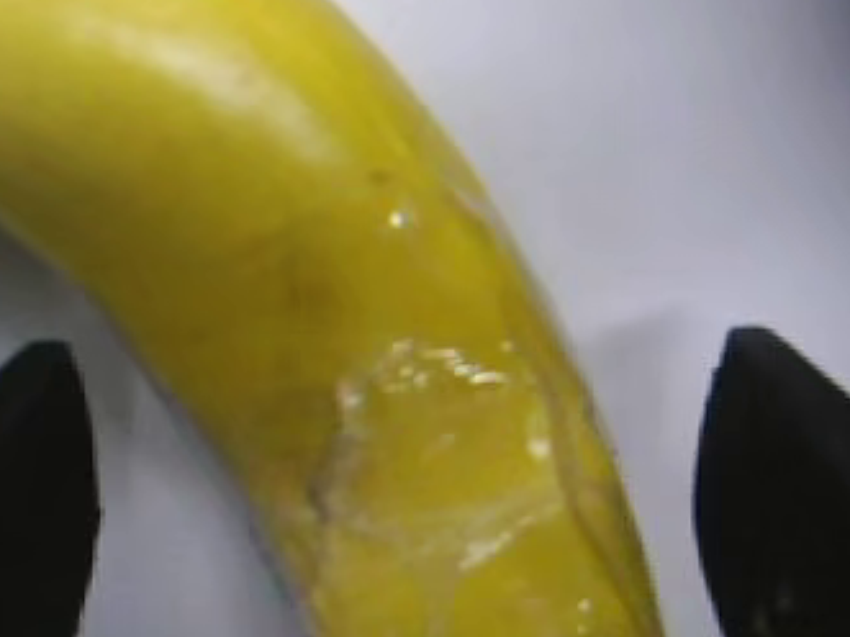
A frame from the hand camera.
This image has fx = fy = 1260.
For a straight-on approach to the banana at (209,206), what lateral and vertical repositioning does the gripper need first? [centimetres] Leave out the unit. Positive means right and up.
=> (-1.6, 3.0)
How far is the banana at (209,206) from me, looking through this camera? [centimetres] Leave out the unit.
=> 10.0
